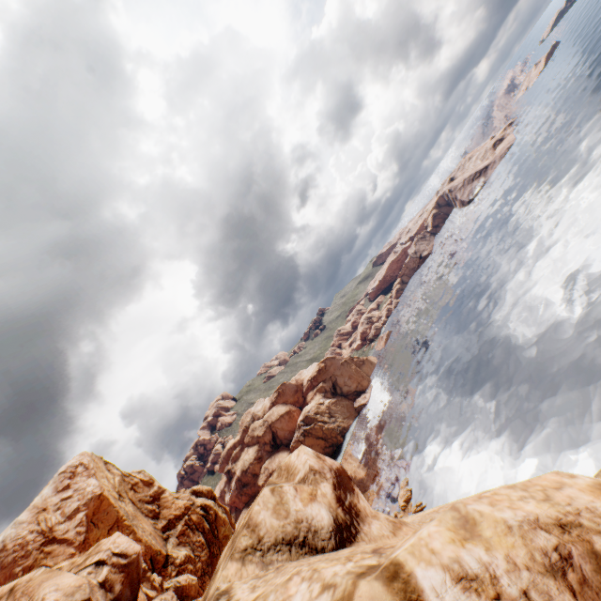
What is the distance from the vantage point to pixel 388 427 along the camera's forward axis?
246ft

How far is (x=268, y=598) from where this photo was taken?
217 centimetres

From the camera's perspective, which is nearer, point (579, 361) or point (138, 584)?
point (138, 584)

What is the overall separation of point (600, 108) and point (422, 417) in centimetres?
8196

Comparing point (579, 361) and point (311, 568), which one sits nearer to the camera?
point (311, 568)

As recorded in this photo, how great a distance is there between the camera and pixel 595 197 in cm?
5162

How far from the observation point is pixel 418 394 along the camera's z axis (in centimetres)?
7019

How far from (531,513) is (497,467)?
47.4 meters

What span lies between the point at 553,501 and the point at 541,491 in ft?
0.43

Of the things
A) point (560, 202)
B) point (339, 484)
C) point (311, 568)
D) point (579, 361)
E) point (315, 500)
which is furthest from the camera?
point (560, 202)

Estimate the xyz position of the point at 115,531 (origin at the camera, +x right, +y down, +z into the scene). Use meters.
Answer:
(-19.70, 24.49, 31.92)

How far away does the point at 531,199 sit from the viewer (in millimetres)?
75125

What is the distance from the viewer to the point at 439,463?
4872cm

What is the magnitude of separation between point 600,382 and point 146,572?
45032 millimetres

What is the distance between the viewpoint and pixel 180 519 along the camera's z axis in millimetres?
39938

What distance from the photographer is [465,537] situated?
1.83m

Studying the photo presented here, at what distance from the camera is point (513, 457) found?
120ft

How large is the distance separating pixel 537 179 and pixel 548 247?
35.7 metres

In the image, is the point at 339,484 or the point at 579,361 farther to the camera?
the point at 579,361

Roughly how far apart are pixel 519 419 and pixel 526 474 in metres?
7.43

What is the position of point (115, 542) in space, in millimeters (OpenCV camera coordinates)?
(-6664, 8732, 10852)

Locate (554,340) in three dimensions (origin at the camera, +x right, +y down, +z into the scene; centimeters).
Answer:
(3511, 552, 4153)

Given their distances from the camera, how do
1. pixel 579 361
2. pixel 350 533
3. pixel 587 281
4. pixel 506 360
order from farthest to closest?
pixel 506 360
pixel 587 281
pixel 579 361
pixel 350 533
